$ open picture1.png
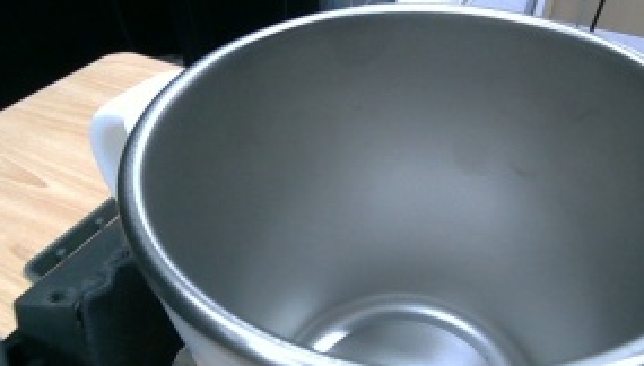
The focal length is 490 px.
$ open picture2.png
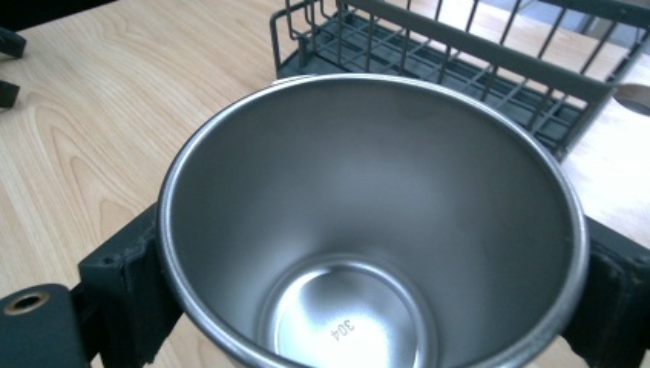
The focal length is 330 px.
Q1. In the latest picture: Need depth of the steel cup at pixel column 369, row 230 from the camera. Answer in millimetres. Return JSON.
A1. {"result_mm": 118}

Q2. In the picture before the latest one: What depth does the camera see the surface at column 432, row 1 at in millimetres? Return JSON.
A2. {"result_mm": 2243}

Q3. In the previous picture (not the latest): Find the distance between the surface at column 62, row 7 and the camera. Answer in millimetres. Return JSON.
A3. {"result_mm": 1178}

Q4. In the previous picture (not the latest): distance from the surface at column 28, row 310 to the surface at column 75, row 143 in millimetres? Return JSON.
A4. {"result_mm": 420}

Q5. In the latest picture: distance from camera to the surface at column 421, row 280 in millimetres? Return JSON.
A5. {"result_mm": 108}

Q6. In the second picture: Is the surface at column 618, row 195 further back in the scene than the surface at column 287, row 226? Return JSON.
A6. {"result": true}

